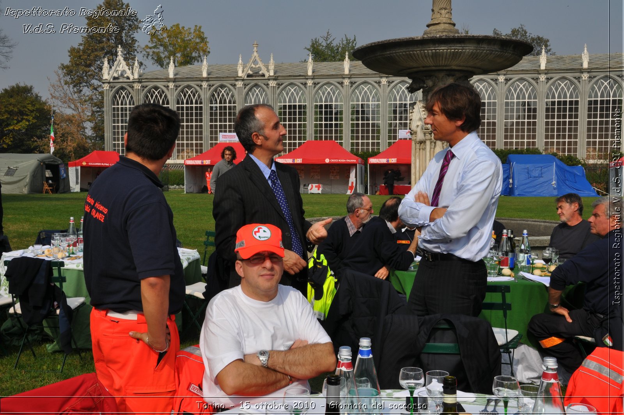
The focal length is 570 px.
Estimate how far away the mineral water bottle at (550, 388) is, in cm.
213.5
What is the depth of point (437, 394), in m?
2.508
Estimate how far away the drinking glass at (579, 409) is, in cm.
222.5
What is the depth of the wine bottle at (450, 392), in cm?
202.3
